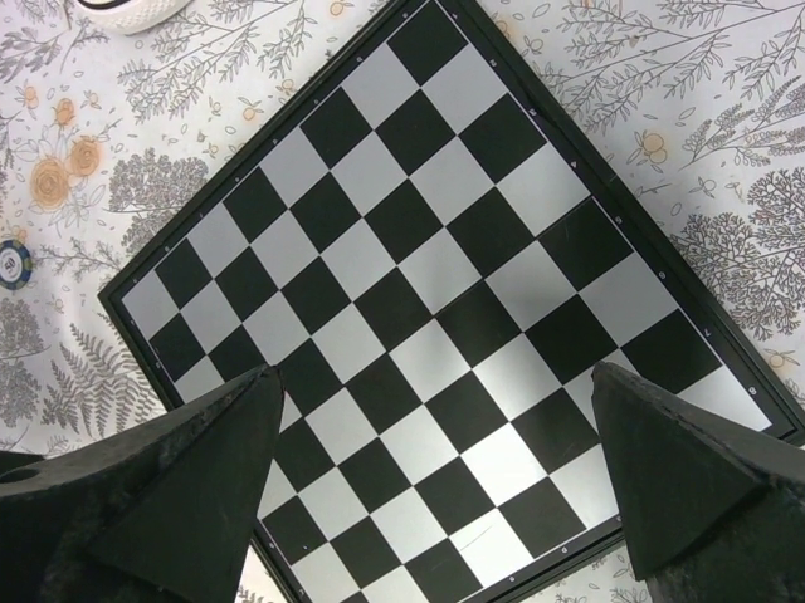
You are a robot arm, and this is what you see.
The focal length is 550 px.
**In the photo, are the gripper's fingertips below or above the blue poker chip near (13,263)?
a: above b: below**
b: below

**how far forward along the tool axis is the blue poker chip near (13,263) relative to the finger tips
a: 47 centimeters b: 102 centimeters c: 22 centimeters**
c: 22 centimeters

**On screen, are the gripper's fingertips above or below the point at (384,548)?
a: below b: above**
b: above

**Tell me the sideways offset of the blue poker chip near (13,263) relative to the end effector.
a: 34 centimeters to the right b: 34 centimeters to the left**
b: 34 centimeters to the left

